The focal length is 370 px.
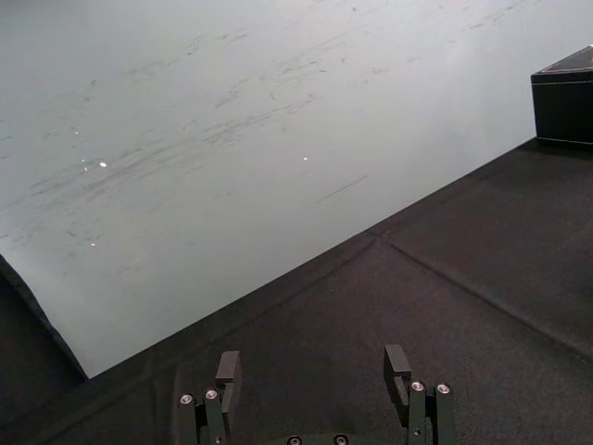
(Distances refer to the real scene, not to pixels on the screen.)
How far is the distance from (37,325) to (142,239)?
0.23 m

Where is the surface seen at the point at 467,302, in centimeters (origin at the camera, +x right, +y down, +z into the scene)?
(16.6, 7.9, 36.2)

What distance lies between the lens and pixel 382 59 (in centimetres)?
64.3

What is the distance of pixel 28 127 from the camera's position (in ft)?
1.90

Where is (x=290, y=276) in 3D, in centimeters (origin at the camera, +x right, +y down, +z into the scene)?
(-1.4, 8.2, 55.8)

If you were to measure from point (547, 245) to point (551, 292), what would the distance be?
0.08m

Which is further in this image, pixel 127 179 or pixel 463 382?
pixel 127 179

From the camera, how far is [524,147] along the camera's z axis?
2.002ft

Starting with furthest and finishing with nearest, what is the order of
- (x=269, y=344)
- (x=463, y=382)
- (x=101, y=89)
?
(x=101, y=89) → (x=269, y=344) → (x=463, y=382)

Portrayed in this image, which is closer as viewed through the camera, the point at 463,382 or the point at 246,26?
the point at 463,382

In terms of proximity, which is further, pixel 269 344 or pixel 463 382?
pixel 269 344

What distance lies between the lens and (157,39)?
1.885 ft

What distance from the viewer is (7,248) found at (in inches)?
24.13

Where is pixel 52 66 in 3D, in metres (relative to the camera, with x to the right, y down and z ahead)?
(-0.385, -0.244, 0.567)

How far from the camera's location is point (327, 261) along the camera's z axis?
549 mm

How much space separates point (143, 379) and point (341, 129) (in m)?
0.50

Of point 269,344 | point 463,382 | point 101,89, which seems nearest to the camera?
point 463,382

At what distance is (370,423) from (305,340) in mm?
137

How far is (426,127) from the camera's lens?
70.4cm

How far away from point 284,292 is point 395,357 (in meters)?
0.36

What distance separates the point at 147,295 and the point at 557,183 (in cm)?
66.7

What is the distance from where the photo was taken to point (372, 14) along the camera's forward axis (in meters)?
0.62

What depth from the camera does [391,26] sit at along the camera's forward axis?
63.1 cm
